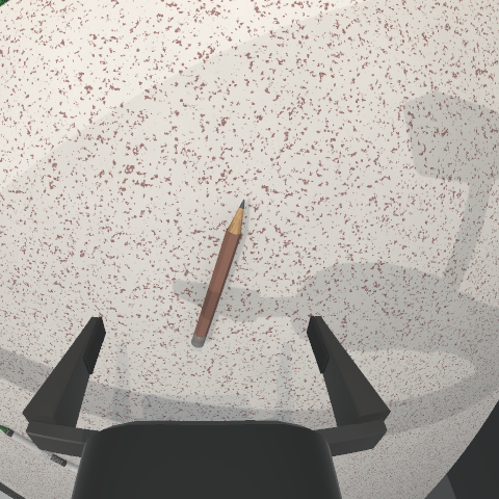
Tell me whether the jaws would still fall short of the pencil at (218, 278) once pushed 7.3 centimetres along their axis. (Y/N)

N

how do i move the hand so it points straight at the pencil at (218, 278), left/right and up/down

0.7 centimetres right and 0.3 centimetres up should do it.

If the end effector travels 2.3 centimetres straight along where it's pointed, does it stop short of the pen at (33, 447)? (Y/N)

Y

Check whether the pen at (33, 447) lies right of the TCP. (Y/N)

N

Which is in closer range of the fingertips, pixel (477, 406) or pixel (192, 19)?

That's pixel (192, 19).

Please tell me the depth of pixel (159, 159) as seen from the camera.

15.2 centimetres, roughly.

